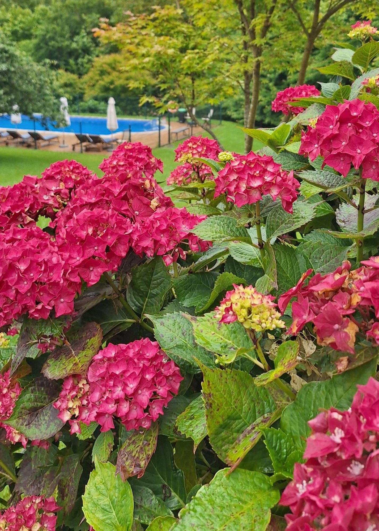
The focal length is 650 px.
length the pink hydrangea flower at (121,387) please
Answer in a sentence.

I'd guess 17.2 centimetres.

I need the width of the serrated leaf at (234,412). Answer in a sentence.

It's about 8.7 centimetres across.

